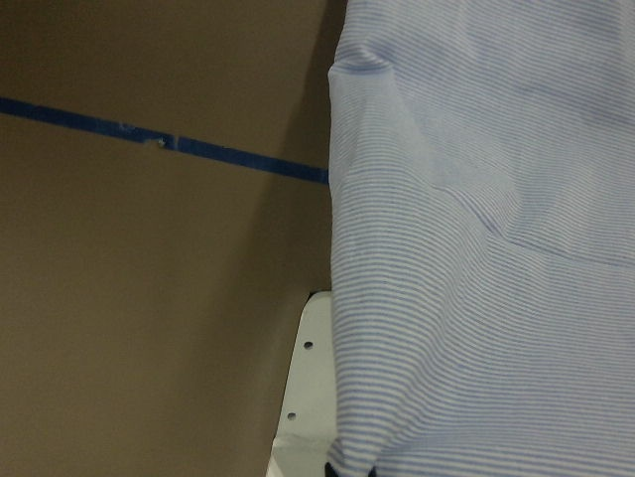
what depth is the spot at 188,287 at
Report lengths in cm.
The camera is 32.2 centimetres from the spot at 188,287.
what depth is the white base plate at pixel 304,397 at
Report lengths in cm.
The camera is 34.8 centimetres from the white base plate at pixel 304,397.
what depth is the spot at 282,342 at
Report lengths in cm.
The camera is 33.8 centimetres from the spot at 282,342.
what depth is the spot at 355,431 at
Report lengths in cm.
The camera is 15.2 centimetres from the spot at 355,431.
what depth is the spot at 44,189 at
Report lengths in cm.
The camera is 30.0 centimetres from the spot at 44,189.
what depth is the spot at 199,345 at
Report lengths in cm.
The camera is 33.5 centimetres from the spot at 199,345.
